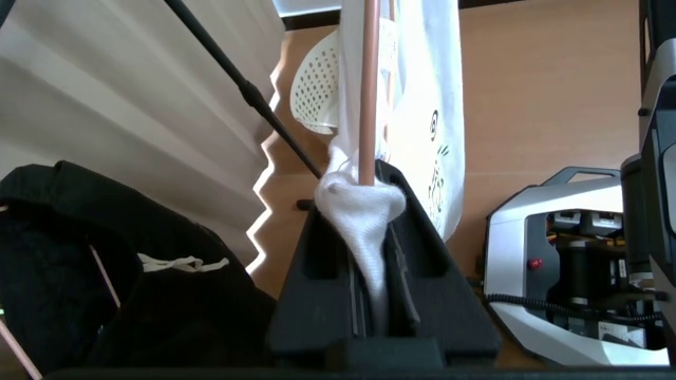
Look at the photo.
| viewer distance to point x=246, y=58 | 1370 mm |
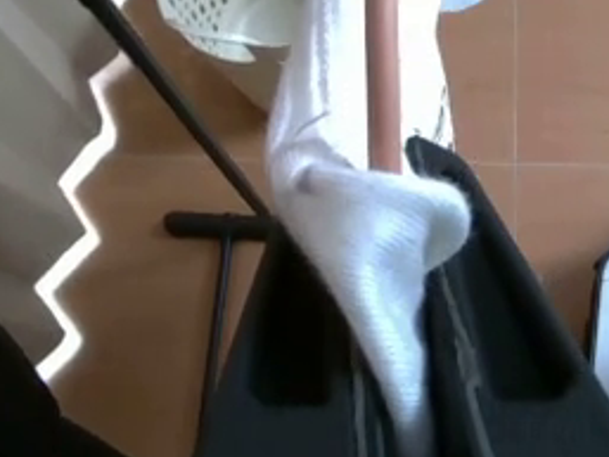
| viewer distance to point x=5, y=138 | 1223 mm |
